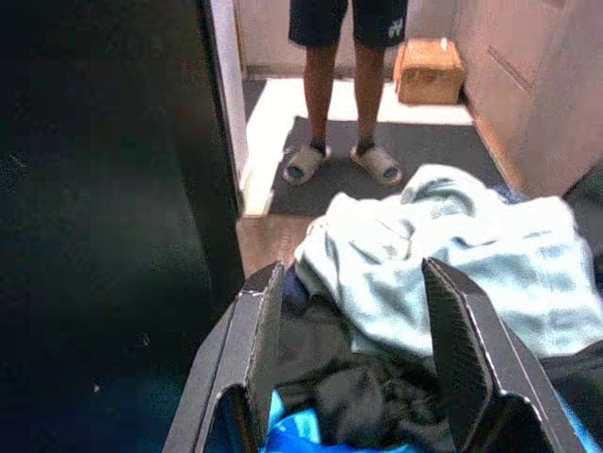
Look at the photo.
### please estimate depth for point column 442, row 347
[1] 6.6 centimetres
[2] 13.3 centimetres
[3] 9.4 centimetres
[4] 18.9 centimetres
3

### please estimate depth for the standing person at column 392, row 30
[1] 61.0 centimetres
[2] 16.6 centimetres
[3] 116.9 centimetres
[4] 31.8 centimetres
3

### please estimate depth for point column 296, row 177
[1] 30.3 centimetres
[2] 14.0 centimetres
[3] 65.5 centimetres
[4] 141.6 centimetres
4

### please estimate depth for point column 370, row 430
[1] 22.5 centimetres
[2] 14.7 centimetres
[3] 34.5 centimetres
1

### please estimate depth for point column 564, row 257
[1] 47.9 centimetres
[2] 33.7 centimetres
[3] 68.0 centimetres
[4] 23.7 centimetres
4

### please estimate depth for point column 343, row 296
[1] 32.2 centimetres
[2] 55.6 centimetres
1

